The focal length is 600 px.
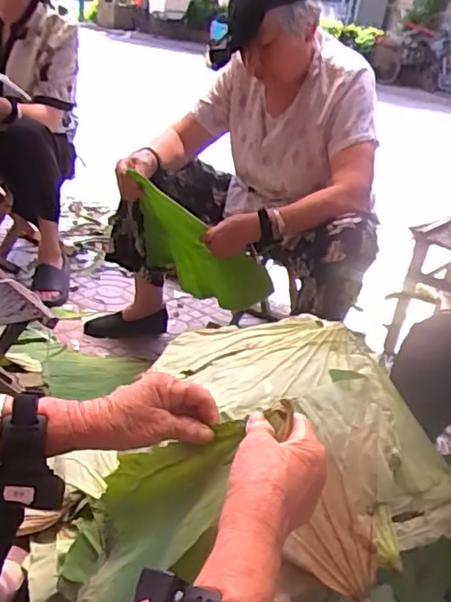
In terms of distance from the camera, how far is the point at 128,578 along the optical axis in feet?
1.860

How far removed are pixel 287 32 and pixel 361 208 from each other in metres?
0.383

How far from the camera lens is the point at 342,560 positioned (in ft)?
2.488

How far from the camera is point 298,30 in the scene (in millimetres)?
1287

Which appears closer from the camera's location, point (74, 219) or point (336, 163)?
point (336, 163)

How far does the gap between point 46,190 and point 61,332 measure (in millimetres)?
402

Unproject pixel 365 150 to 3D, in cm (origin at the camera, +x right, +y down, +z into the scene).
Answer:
(29.9, -31.7, 134.1)

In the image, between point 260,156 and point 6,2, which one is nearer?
point 260,156

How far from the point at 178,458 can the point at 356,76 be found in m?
1.024

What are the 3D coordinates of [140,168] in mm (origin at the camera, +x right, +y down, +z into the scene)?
(-178, -271, 1279)

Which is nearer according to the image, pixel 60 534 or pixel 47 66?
pixel 60 534

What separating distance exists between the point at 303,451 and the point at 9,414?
0.792ft

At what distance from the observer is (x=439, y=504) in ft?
2.861

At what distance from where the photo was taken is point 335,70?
1386 millimetres

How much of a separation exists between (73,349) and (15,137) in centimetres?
60.0

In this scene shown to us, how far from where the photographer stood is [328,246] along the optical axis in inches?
49.67

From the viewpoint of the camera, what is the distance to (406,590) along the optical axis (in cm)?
84.8

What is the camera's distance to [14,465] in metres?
0.490

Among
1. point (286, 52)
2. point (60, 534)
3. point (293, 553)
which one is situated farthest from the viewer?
point (286, 52)

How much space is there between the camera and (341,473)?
819 millimetres

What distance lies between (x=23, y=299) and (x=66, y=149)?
33.52 inches

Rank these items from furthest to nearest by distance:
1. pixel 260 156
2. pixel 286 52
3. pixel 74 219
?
pixel 74 219 > pixel 260 156 > pixel 286 52

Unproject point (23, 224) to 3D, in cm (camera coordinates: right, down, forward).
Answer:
(-75.1, -27.9, 225.6)
